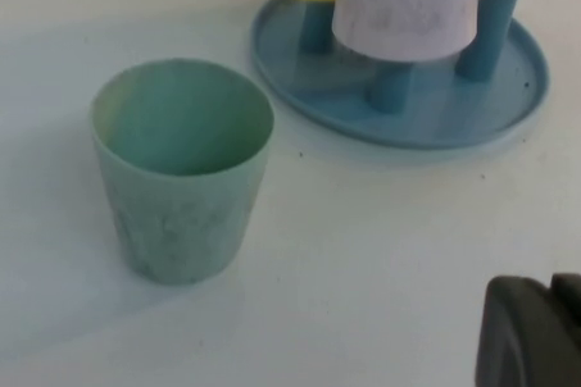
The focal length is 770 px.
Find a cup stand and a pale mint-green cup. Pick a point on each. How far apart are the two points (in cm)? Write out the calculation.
Cup stand: at (449, 110), depth: about 45.2 cm
Pale mint-green cup: at (182, 127), depth: about 35.1 cm
Gap in the image plane: about 14.8 cm
Depth gap = 45.2 - 35.1 = 10.1 cm
Distance = sqrt(gap in the image plane^2 + depth gap^2) = sqrt(14.8^2 + 10.1^2) = 17.9 cm
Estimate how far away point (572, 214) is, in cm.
39.5
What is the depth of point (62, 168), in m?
0.402
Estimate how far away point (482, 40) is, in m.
0.464
